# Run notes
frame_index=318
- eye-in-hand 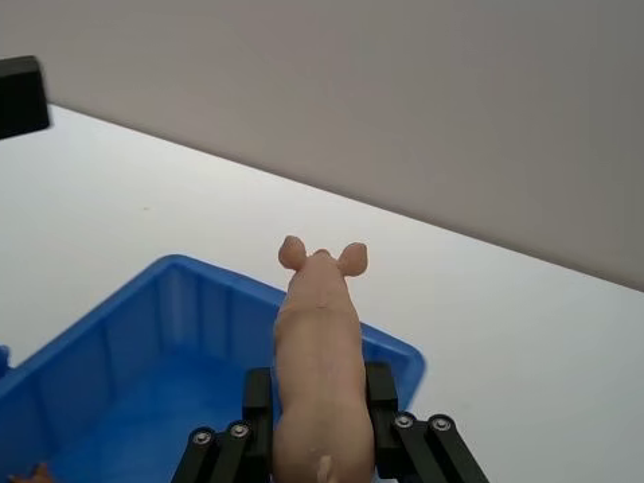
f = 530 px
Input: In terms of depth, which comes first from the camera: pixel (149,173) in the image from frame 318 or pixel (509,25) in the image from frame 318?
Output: pixel (509,25) in the image from frame 318
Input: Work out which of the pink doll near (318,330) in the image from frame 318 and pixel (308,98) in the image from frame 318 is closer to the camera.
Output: the pink doll near (318,330) in the image from frame 318
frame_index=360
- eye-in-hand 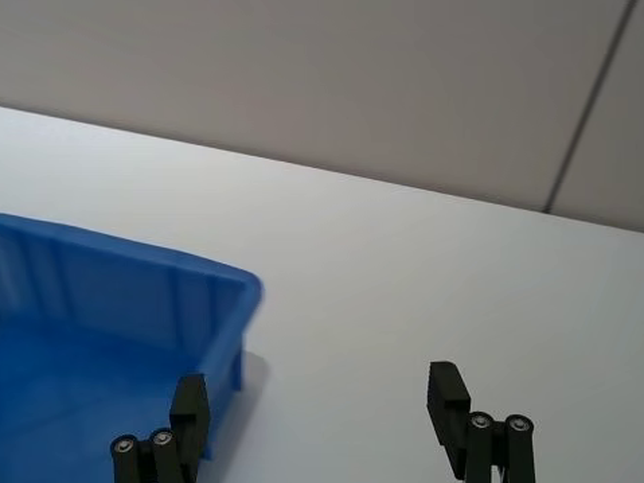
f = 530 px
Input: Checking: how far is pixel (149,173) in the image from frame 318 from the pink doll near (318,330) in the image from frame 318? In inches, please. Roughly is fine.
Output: roughly 18 inches
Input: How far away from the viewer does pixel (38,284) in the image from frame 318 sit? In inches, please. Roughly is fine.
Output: roughly 16 inches
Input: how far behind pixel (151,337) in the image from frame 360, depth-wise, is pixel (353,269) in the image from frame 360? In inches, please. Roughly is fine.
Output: roughly 4 inches
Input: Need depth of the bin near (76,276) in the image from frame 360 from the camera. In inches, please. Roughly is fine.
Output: roughly 12 inches
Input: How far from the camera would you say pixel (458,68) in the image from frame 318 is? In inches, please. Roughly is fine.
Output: roughly 19 inches
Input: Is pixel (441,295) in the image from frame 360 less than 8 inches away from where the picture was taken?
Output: no
